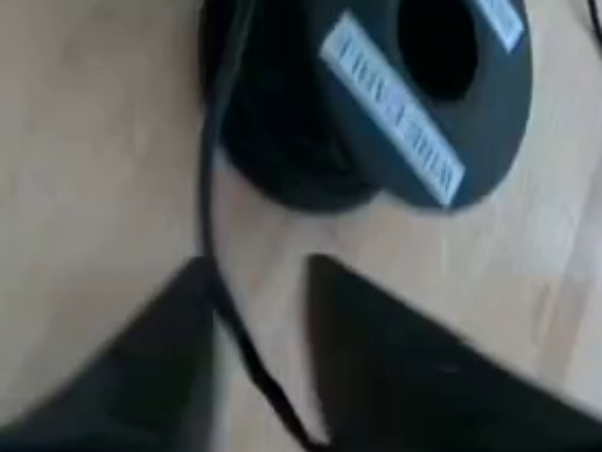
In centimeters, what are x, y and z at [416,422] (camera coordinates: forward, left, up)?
(7.8, -1.2, -2.0)

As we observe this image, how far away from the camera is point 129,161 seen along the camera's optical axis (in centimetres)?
12.9

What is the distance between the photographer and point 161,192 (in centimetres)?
13.3

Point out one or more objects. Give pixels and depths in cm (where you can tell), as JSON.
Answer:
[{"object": "spool", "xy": [392, 48], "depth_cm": 13.0}, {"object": "wire", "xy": [237, 333]}]

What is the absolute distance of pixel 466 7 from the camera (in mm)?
146

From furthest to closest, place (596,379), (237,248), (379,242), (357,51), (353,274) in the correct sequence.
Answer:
(596,379)
(379,242)
(237,248)
(357,51)
(353,274)

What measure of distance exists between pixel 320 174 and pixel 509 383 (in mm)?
76

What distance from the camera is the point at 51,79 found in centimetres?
11.9

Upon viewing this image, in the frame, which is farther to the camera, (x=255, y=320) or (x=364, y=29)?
(x=255, y=320)

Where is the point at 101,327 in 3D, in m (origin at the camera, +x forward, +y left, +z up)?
(0.123, 0.036, -0.018)

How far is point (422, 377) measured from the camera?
7.5 centimetres

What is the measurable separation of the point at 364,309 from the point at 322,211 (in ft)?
0.224

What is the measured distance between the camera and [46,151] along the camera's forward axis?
4.63 inches

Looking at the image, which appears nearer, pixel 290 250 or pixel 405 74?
pixel 405 74

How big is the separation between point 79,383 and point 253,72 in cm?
7.9

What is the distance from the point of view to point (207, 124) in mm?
137

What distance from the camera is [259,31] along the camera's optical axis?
126mm
